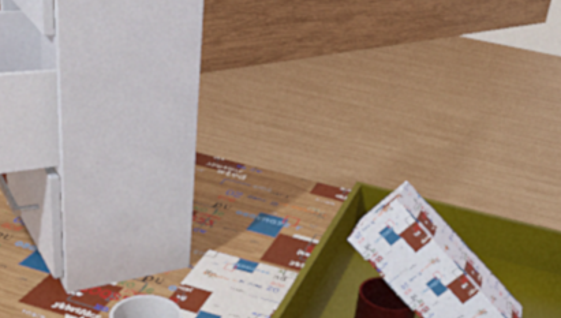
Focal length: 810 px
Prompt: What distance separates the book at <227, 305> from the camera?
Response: 42.4 inches

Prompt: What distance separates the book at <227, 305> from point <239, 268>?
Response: 3.7 inches

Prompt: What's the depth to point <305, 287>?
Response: 42.5 inches

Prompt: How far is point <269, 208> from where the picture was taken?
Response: 54.2 inches

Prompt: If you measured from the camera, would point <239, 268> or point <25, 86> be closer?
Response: point <25, 86>

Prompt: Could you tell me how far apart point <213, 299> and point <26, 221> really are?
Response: 12.8 inches

